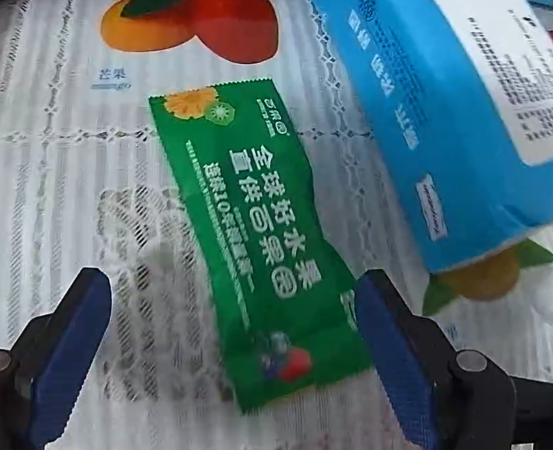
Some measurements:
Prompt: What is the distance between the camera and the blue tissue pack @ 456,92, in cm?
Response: 12.5cm.

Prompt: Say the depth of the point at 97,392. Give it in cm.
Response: 12.6cm.

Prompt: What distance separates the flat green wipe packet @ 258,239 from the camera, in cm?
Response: 15.0cm.

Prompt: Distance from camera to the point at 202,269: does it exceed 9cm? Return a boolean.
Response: True

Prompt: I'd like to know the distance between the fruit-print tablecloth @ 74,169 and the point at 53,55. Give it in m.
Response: 0.059m.

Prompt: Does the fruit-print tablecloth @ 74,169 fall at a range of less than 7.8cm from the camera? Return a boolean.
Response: False

